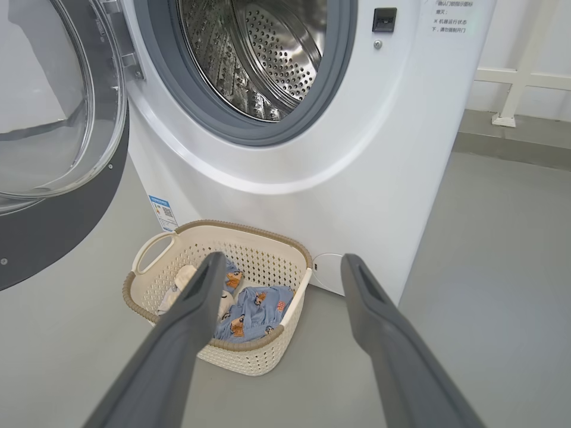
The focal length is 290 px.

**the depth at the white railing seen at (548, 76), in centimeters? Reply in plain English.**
The white railing seen at (548, 76) sits 85.2 cm from the camera.

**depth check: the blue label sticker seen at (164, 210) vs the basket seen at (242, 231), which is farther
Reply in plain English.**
Checking the blue label sticker seen at (164, 210) against the basket seen at (242, 231), the farther from the camera turns out to be the blue label sticker.

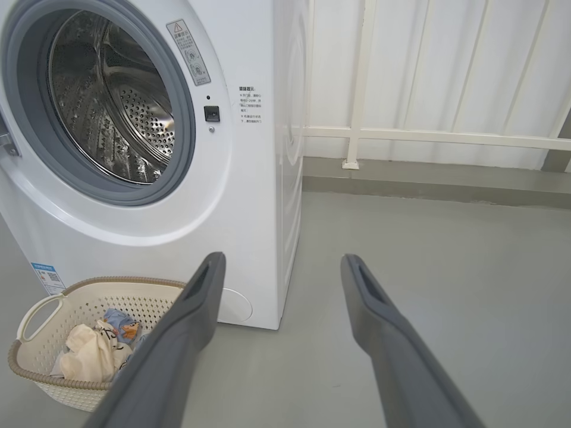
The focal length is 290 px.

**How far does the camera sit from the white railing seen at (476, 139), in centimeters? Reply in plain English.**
The distance from the camera to the white railing seen at (476, 139) is 113.2 cm.

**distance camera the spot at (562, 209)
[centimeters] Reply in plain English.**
In camera coordinates, the spot at (562, 209) has a depth of 109.7 cm.

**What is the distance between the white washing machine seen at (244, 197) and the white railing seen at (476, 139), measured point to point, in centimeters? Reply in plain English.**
The vector from the white washing machine seen at (244, 197) to the white railing seen at (476, 139) has a length of 106.6 cm.

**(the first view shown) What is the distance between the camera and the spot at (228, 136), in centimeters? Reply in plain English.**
In camera coordinates, the spot at (228, 136) has a depth of 46.5 cm.

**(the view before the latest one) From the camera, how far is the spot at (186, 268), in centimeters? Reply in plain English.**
The spot at (186, 268) is at a depth of 53.1 cm.

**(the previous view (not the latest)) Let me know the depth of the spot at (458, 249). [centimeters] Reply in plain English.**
In camera coordinates, the spot at (458, 249) has a depth of 65.8 cm.

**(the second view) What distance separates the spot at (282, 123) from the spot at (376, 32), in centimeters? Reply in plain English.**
The real-world distance between the spot at (282, 123) and the spot at (376, 32) is approximately 85.6 cm.

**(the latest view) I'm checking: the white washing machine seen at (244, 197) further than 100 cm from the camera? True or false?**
false

